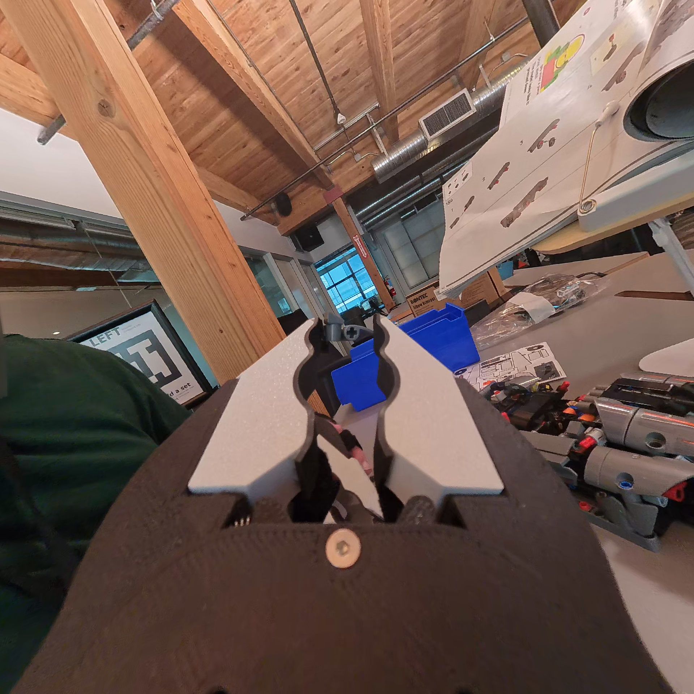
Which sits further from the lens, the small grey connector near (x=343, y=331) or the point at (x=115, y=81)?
the point at (x=115, y=81)
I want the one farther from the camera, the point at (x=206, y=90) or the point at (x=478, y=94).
the point at (x=478, y=94)
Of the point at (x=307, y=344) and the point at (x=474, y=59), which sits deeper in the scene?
the point at (x=474, y=59)
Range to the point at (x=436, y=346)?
21.3 in
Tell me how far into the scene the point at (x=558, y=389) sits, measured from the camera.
10.5 in
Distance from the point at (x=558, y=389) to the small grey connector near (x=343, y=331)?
9.4 in
